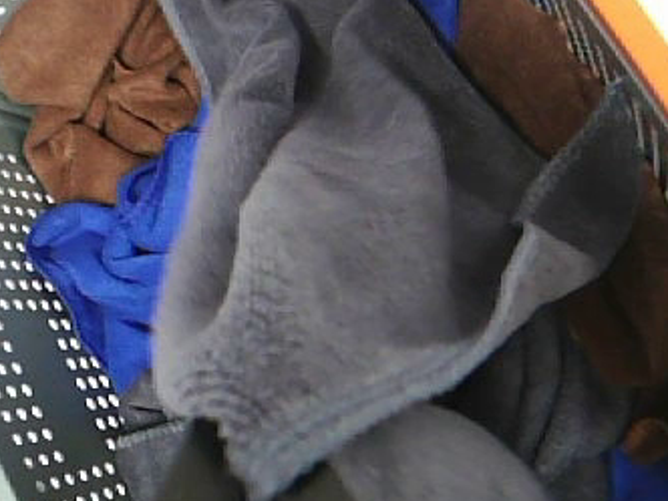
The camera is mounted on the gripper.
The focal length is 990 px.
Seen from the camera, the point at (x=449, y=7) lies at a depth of 16.3in.
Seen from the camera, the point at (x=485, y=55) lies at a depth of 16.1in.
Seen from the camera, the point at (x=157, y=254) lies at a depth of 18.1in.
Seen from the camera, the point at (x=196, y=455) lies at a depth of 4.1in.
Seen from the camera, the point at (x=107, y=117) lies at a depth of 18.5in.
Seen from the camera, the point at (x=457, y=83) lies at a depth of 15.7in.
